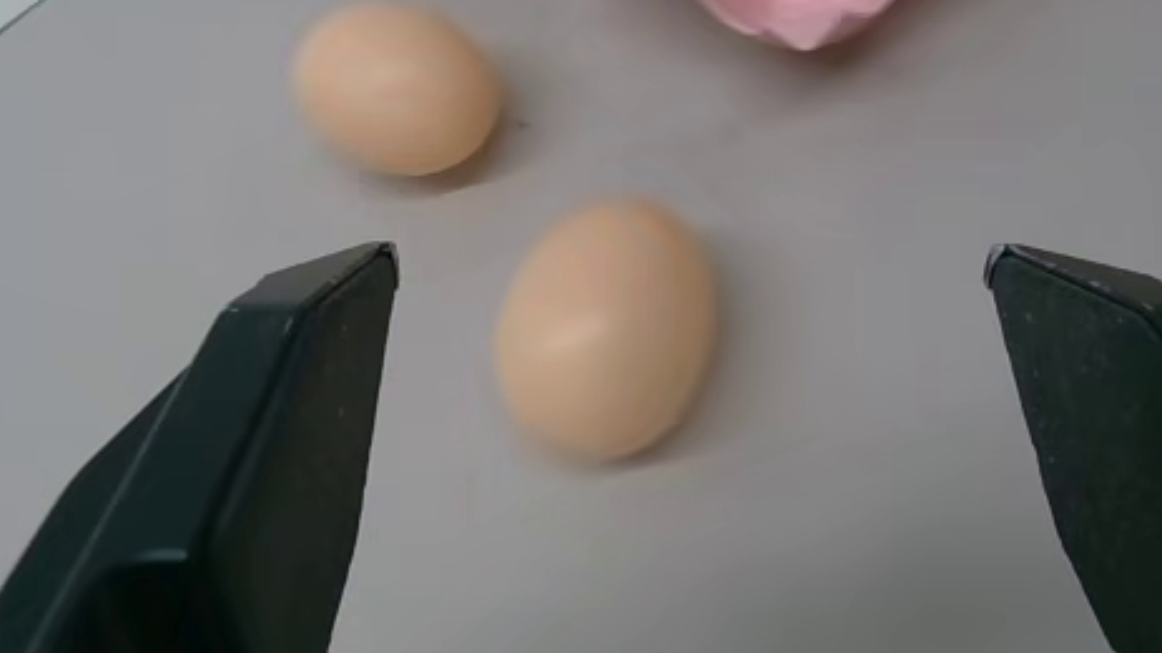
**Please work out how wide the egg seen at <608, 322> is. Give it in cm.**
3.7 cm

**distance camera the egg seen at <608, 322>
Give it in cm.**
16.3 cm

